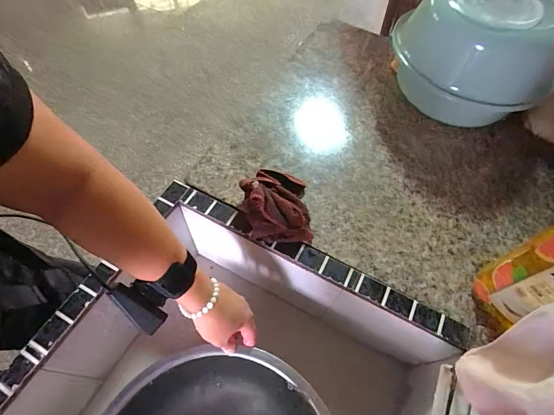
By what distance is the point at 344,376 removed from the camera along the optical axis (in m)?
0.585

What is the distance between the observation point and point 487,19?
1.765 ft

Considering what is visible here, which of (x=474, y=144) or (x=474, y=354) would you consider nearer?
(x=474, y=354)

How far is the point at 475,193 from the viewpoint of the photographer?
0.580m

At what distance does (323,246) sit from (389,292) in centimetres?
11.7

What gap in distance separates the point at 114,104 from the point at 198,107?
45.7 cm

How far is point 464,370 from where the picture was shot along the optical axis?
0.302 metres

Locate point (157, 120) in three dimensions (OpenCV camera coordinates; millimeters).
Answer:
(-610, -442, 1675)

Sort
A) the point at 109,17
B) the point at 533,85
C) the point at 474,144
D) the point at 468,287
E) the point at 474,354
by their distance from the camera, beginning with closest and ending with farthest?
the point at 474,354, the point at 468,287, the point at 533,85, the point at 474,144, the point at 109,17

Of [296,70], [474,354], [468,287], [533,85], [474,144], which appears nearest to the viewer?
[474,354]

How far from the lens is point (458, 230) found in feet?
1.791

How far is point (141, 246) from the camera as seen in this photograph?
13.81 inches

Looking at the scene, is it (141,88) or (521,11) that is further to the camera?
(141,88)

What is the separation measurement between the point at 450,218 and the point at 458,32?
329 millimetres

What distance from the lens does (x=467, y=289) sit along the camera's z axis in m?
0.494

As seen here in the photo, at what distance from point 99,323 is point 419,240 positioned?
0.508 metres

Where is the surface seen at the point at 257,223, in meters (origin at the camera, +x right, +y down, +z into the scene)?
(-0.030, 0.024, 0.497)

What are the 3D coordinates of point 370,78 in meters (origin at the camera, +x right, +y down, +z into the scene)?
(0.207, -0.287, 0.732)

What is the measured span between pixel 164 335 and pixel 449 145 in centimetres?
64.9

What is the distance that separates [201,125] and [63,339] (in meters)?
1.364

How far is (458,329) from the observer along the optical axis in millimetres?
464

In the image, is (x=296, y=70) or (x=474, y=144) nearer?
(x=474, y=144)

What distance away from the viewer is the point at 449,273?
0.505 m
